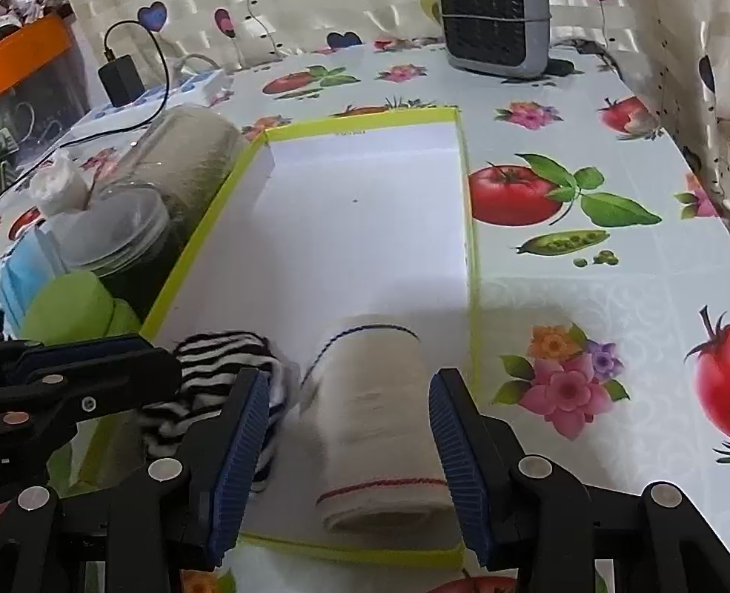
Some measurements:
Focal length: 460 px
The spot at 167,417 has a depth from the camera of 17.2 centimeters.
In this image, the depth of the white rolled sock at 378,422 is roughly 13.5 centimeters.
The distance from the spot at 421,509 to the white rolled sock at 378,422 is 3.0 centimeters.
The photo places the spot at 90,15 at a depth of 53.0 centimeters.
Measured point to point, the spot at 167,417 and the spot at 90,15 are 71.0 centimeters apart.
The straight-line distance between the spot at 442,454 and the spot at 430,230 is 17.7 centimeters.
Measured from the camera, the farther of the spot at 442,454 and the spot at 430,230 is the spot at 430,230.
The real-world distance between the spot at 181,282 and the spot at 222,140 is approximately 14.1 centimeters.
